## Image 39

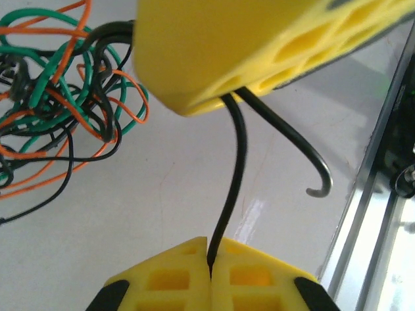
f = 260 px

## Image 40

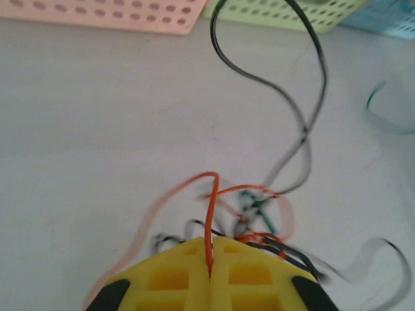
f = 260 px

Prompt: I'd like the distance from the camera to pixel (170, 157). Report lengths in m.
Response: From where the picture was taken, pixel (170, 157) is about 0.234 m away.

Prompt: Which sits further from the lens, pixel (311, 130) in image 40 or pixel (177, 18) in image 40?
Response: Between pixel (311, 130) in image 40 and pixel (177, 18) in image 40, the one that lies farther from the camera is pixel (311, 130) in image 40.

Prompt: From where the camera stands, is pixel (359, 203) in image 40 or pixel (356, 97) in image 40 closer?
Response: Between pixel (359, 203) in image 40 and pixel (356, 97) in image 40, the one more in the foreground is pixel (359, 203) in image 40.

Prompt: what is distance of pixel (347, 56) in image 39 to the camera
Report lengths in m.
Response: The photo places pixel (347, 56) in image 39 at a depth of 0.289 m.

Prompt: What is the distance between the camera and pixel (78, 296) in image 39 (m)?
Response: Along the camera's viewing axis, pixel (78, 296) in image 39 is 0.151 m out.

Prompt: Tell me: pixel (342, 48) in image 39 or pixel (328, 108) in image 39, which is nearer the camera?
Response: Pixel (342, 48) in image 39 and pixel (328, 108) in image 39 differ in depth, and the closer of them is pixel (342, 48) in image 39.

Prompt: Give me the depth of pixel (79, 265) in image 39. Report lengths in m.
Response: In camera coordinates, pixel (79, 265) in image 39 has a depth of 0.155 m.

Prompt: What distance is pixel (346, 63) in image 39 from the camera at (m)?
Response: The estimated depth of pixel (346, 63) in image 39 from the camera is 0.287 m.

